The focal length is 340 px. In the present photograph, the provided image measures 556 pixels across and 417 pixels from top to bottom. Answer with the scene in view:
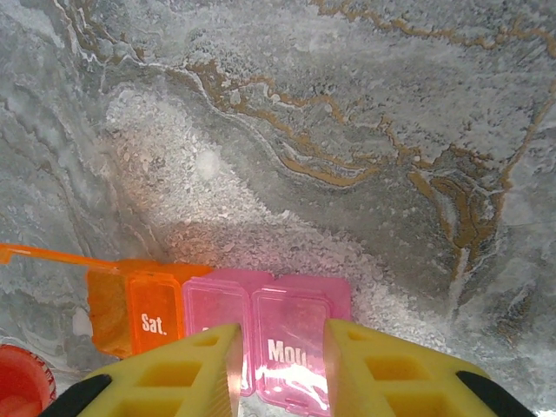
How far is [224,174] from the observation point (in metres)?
0.135

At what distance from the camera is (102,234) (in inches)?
6.83

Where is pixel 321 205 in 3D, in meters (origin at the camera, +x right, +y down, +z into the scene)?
(0.015, -0.001, 0.118)

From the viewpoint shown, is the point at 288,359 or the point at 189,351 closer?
the point at 189,351

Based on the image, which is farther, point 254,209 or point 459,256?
point 254,209

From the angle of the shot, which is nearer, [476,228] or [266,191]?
[476,228]

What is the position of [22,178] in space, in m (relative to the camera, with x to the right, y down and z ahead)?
(-0.154, -0.018, 0.202)

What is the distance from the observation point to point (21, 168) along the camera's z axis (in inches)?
7.91

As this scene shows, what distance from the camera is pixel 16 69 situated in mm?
192

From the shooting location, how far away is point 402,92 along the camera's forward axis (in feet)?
0.336

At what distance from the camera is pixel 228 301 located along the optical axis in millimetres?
111

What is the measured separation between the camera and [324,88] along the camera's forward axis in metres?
0.113

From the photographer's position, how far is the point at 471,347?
0.102m

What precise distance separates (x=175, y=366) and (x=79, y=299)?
0.489 feet

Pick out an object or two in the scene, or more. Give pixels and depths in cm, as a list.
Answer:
- counter (347, 130): 11.1 cm
- pill box (295, 321): 10.1 cm

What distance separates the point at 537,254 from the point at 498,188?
21 millimetres

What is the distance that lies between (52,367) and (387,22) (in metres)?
0.257

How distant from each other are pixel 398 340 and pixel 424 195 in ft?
0.153
